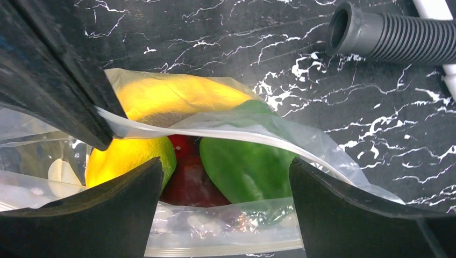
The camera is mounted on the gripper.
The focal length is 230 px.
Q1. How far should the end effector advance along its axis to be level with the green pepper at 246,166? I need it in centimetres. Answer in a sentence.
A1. The green pepper at 246,166 lies ahead of the gripper tips, along the gripper axis, by 1.0 centimetres.

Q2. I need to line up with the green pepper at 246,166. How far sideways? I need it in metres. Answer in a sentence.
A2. The lateral move that lines the hand up with the green pepper at 246,166 is 0.015 metres to the right.

